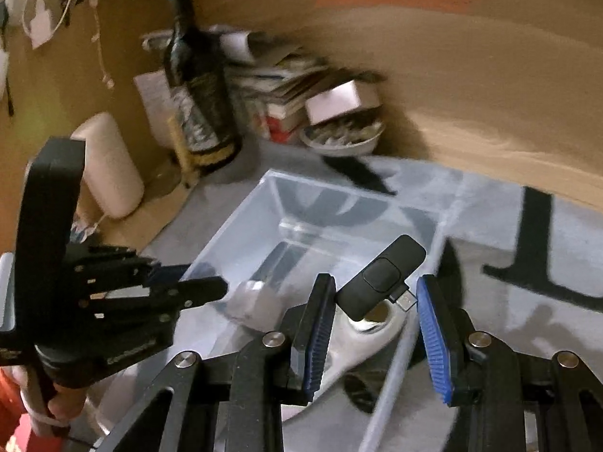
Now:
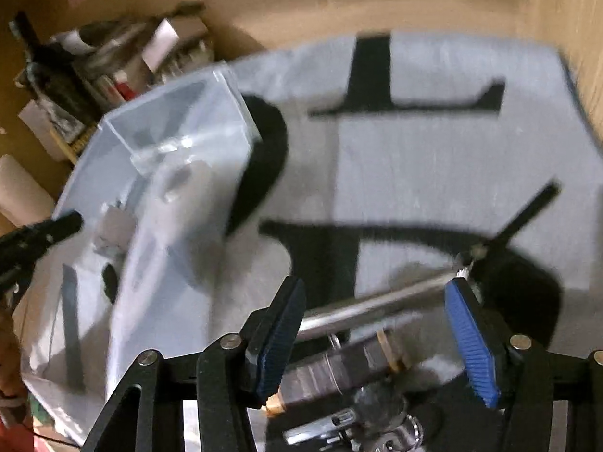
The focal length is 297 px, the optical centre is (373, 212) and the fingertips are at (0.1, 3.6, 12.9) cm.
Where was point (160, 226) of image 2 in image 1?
[343, 348]
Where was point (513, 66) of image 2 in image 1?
out of view
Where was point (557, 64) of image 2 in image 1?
out of view
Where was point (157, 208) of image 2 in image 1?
[345, 331]
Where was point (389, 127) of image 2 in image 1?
[542, 307]
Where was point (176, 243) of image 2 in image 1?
[352, 367]
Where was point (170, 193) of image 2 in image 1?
[361, 321]
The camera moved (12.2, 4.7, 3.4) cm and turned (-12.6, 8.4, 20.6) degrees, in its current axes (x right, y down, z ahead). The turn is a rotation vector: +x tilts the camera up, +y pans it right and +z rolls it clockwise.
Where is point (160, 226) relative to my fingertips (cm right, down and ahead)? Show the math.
Same point in image 1: (343, 348)
Lens distortion: too large to triangulate
Depth by eye: about 16.5 cm
Right of the camera: about -14.6 cm
Down from the camera: about 0.9 cm
From the fingertips = (right, down, depth) - fingertips = (-14.6, 0.9, 16.5) - (0.1, 3.6, 12.9) = (-14.7, -2.7, 3.6) cm
Between the fingers? no
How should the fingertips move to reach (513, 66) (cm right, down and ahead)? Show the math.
Same point in image 1: out of view, so can't triangulate
Depth by eye: about 23.4 cm
Right of the camera: about 13.2 cm
Down from the camera: about -13.8 cm
From the fingertips = (right, down, depth) - fingertips = (13.2, -13.8, 23.4) - (0.1, 3.6, 12.9) = (13.1, -17.4, 10.5) cm
Between the fingers? no
